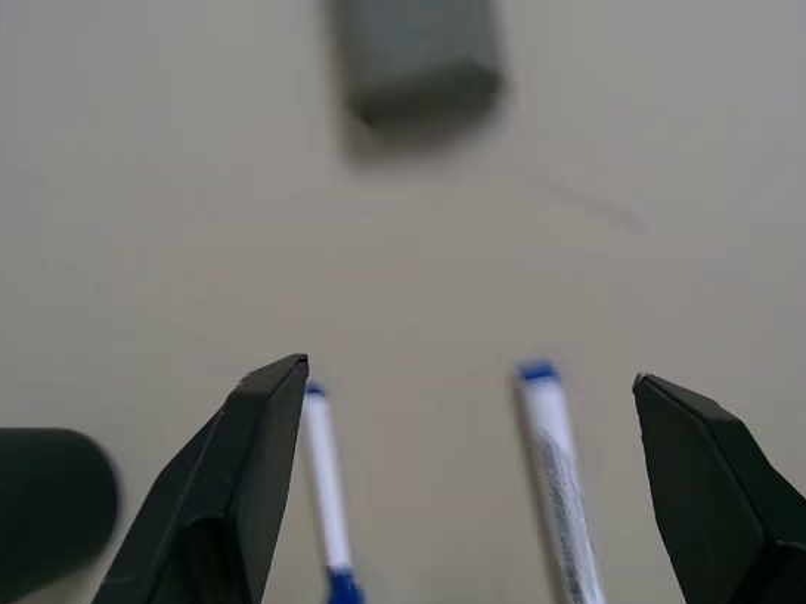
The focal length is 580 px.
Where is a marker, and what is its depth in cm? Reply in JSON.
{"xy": [555, 457], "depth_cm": 23.3}
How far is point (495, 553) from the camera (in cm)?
23.2
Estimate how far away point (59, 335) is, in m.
0.263
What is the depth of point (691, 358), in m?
0.232
